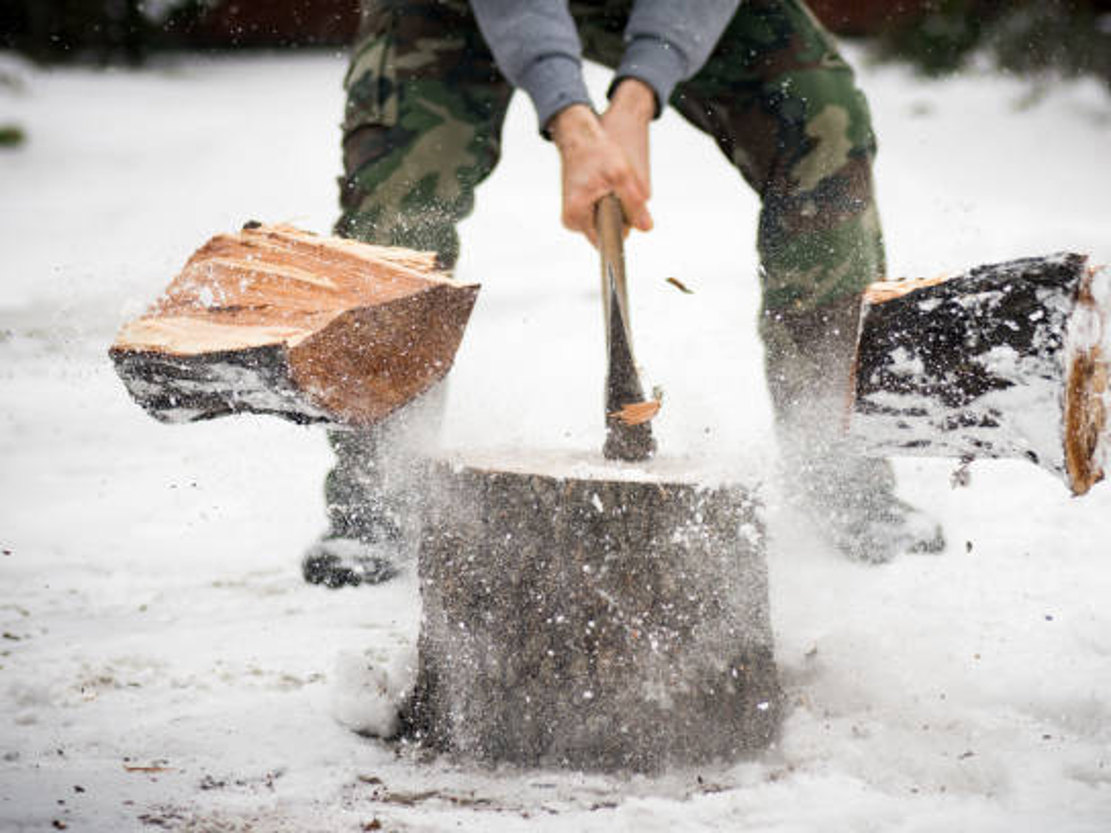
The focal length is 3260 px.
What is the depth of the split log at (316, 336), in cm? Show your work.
Edge pixels: (119, 331), (463, 338)
True size ≈ 32.9 cm
Apparent size = √((463 − 119)² + (338 − 331)²) = 344 px
Depth = focal length × true size ÷ apparent size = 3260 × 32.9 ÷ 344 = 311.8 cm
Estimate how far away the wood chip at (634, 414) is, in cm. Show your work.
Edge pixels: (607, 416), (661, 406)
True size ≈ 5.4 cm
Apparent size = √((661 − 607)² + (416 − 406)²) = 55 px
Depth = focal length × true size ÷ apparent size = 3260 × 5.4 ÷ 55 = 320.1 cm
